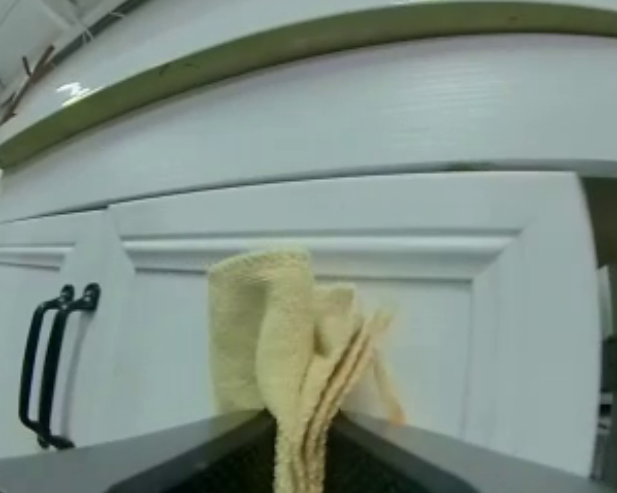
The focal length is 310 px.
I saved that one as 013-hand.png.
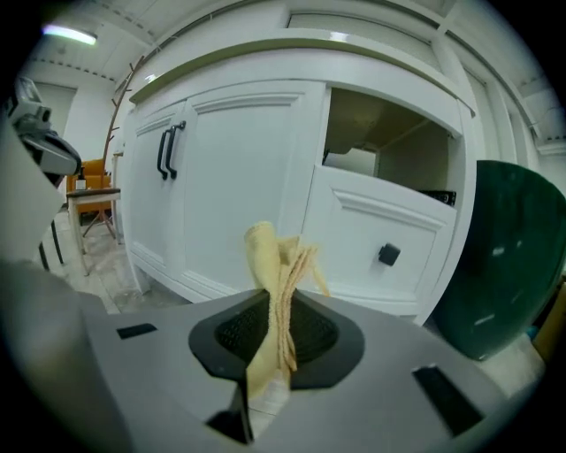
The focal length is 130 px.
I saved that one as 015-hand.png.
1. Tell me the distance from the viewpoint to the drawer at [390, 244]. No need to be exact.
roughly 7 inches
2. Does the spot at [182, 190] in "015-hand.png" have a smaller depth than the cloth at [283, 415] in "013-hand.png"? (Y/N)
N
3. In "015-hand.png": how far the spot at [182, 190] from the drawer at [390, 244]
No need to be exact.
roughly 15 inches
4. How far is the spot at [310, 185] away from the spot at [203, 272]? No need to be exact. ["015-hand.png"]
roughly 11 inches
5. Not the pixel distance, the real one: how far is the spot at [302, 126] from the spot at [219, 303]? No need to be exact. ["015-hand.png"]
roughly 9 inches
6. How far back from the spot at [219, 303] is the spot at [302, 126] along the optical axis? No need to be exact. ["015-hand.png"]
roughly 4 inches
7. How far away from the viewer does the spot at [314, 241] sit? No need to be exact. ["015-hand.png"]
roughly 8 inches
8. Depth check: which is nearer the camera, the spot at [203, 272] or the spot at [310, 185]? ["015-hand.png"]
the spot at [310, 185]
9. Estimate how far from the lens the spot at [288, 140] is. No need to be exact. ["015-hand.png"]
roughly 7 inches
